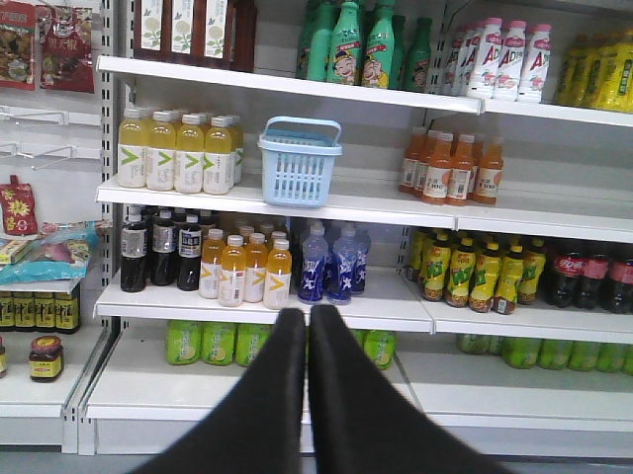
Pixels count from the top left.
### Give me the depth of the spot at [506, 179]. Answer in m. No need to be exact. Number only.
1.6

### Which is more close to camera, the spot at [575, 56] or the spot at [133, 162]?
spot at [133, 162]

### How far does the camera sit from the spot at [76, 365] (m)? No need to be exact. Number only.
1.3

### what depth is the spot at [626, 379] at
Answer in m. No need to be exact. Number only.
1.6

### Estimate depth: the spot at [384, 40]. Answer in m. No need to be exact. Number only.
1.2

### What is the distance between the camera and the spot at [167, 357] (m)? No need to be exact. Number only.
1.3

